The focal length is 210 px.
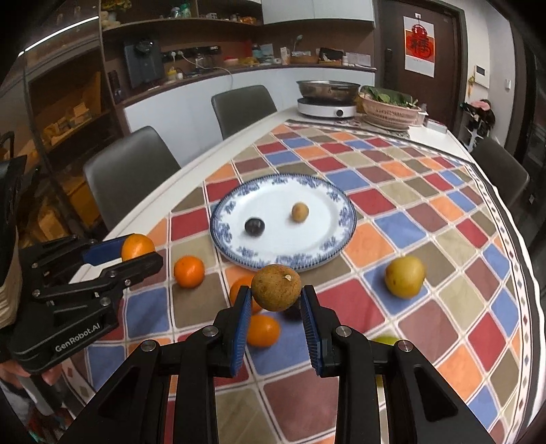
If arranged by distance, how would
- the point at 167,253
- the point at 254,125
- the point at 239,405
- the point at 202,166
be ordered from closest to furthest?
1. the point at 239,405
2. the point at 167,253
3. the point at 202,166
4. the point at 254,125

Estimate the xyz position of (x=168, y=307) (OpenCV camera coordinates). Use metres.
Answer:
(-0.133, 0.089, 0.227)

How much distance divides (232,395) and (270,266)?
0.475 ft

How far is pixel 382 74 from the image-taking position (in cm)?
144.8

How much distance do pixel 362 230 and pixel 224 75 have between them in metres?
1.349

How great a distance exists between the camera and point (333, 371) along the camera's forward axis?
61 mm

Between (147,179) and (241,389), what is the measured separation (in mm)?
822

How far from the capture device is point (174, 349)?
2.56 inches

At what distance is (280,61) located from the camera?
60.86 inches

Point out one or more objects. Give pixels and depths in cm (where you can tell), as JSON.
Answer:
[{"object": "blue-rimmed white plate", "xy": [327, 252], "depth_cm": 25.3}, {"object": "brown round fruit", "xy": [276, 288], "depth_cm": 10.6}, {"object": "green fruit", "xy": [385, 340]}, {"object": "yellow pear", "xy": [405, 275], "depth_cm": 18.7}]

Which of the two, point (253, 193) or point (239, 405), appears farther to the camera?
point (253, 193)

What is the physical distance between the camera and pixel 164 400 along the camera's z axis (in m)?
0.047

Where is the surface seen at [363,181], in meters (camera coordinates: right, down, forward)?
(0.172, -0.107, 0.382)

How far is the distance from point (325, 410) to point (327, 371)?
0.454 feet

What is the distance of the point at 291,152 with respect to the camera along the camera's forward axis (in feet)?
1.626

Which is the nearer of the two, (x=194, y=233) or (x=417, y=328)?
(x=417, y=328)

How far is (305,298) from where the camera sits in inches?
4.00

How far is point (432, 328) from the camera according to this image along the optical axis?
0.173 meters
